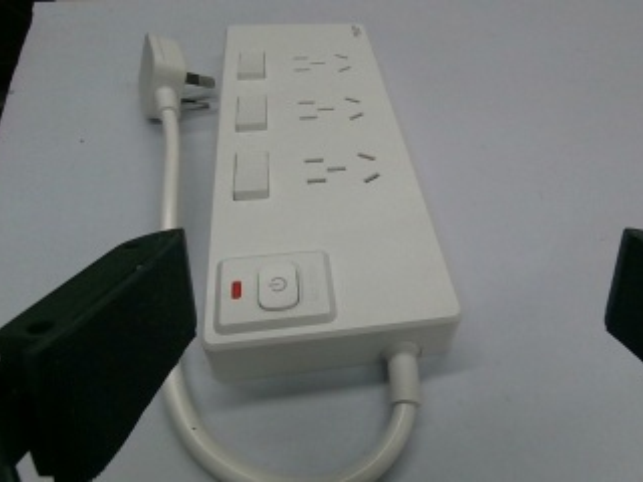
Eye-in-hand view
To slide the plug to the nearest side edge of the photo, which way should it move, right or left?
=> left
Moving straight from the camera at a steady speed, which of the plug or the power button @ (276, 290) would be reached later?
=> the plug
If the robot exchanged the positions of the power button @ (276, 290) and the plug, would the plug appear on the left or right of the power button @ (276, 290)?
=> right
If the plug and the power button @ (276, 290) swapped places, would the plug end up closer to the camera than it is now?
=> yes
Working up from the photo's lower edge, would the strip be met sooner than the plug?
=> yes
